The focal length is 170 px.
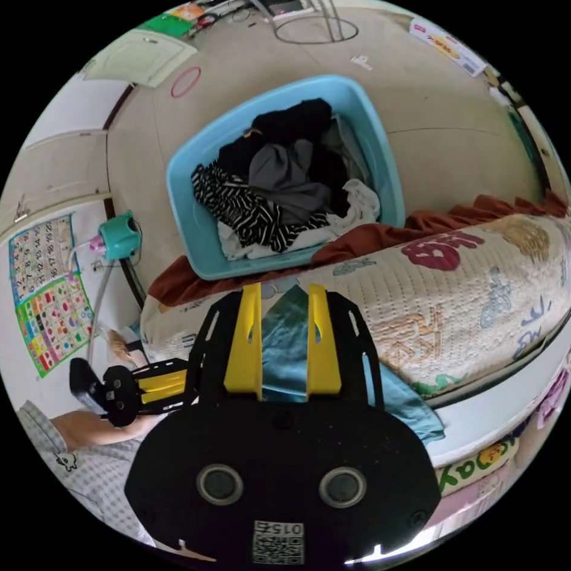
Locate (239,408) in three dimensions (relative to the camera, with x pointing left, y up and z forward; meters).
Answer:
(0.015, -0.041, 0.047)

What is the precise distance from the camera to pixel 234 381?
6.1cm

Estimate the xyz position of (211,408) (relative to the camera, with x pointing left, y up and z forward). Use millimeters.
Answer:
(25, -42, 46)

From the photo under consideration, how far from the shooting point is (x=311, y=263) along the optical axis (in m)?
0.411

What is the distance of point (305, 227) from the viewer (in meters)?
0.511

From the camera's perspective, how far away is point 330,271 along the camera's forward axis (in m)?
0.283

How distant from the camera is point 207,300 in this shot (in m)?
0.393

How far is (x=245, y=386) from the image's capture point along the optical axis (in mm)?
59

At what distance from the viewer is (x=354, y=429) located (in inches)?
1.56

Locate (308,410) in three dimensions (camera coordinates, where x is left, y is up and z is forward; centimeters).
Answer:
(-0.7, -4.1, 4.6)

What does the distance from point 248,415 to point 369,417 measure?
4.1cm

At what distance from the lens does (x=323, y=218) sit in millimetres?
519

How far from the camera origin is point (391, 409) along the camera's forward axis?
20.4 centimetres
